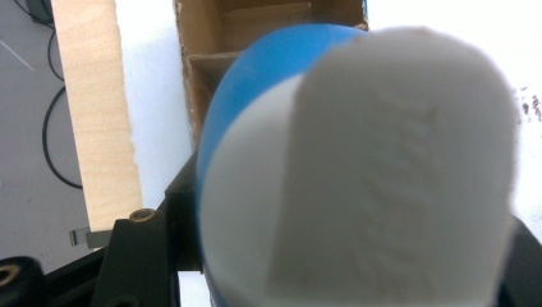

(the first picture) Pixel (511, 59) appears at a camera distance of 0.297 m.
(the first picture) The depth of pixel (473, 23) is 0.296 m.
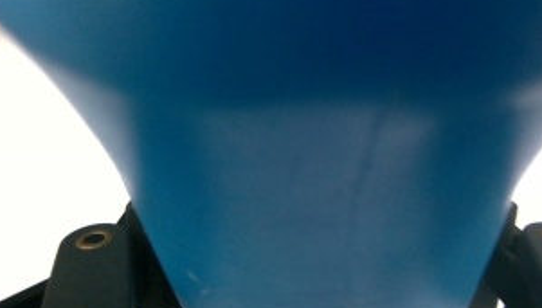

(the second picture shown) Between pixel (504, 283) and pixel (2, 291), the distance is 0.195 m.
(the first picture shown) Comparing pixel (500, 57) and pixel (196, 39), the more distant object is pixel (500, 57).
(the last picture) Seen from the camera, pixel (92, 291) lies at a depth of 0.061 m.
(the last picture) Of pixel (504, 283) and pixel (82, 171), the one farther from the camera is pixel (82, 171).
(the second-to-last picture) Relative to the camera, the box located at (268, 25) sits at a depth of 0.305 m.
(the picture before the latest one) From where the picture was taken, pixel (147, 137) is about 0.325 m away.
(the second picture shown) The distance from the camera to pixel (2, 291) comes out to 0.174 m.
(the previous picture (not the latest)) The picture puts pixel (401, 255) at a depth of 0.056 m.
